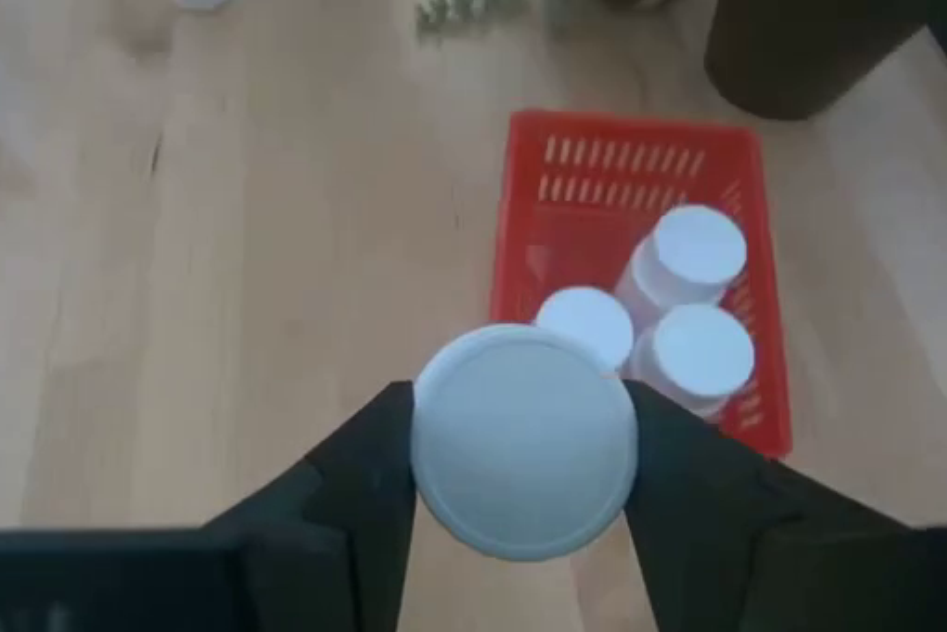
What distance separates the basket from the camera? Roughly is fine.
Answer: Depth: 30 centimetres.
Tell me how wide the white cap at (522, 430) is. Roughly is fine.
Answer: About 3 centimetres across.
